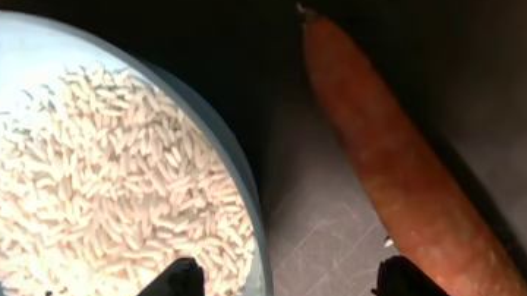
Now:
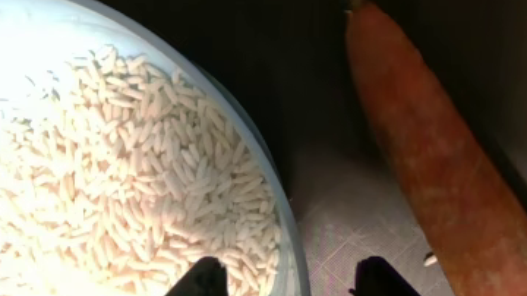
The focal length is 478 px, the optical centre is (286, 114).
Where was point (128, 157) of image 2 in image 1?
[117, 160]
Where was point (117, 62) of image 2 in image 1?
[105, 76]
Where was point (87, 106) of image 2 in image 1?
[80, 116]
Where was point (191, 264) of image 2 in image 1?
[175, 253]
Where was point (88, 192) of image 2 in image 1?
[84, 192]
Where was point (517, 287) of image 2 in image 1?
[455, 259]
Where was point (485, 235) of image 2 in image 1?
[426, 214]
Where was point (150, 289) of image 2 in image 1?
[140, 274]
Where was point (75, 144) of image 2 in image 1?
[70, 150]
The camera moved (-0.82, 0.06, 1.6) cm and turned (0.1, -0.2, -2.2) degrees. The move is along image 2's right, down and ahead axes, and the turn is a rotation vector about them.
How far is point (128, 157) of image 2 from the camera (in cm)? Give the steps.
Match in image 1: (117, 160)
Lens distortion: small
With the camera's turn undone = (117, 160) rotated by (-0.1, 0.2, 2.2) degrees = (117, 154)
Parallax in x = 117 - 128 = -11 px
Pixels from centre = 117 - 286 = -169 px
Depth = (focal length × move right - pixels from centre × move ahead) / parallax = (478 × (-0.82) - (-169) × 1.6) / (-11) = (-391.96 - (-270.4)) / (-11) = -121.56 / (-11) = 11.1 cm
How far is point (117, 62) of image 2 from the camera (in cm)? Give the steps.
Match in image 1: (105, 76)
Lens distortion: small
With the camera's turn undone = (105, 76) rotated by (-0.1, 0.2, 2.2) degrees = (109, 70)
Parallax in x = 109 - 117 = -8 px, too small to triangulate
Depth ≈ 12.1 cm
